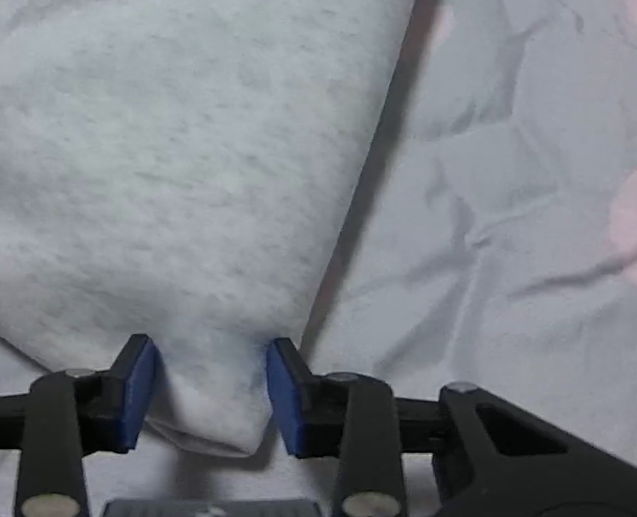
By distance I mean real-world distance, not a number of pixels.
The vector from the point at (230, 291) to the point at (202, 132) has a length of 5.5 cm.
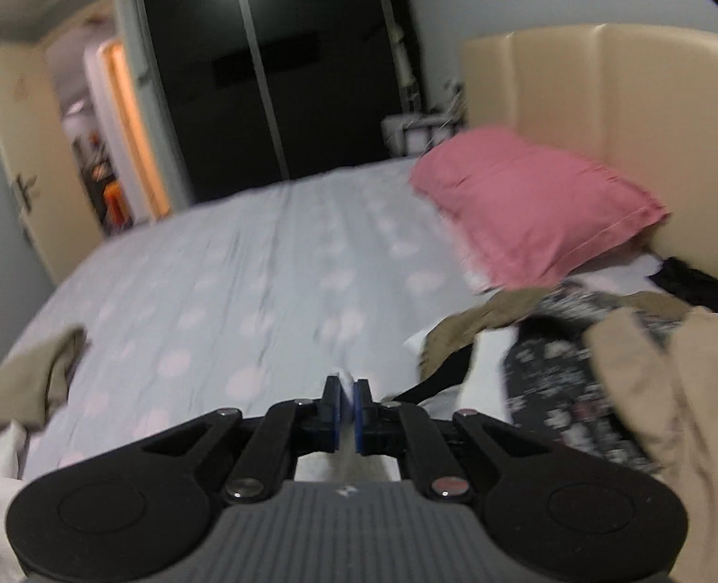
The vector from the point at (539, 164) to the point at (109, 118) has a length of 315.9 cm.
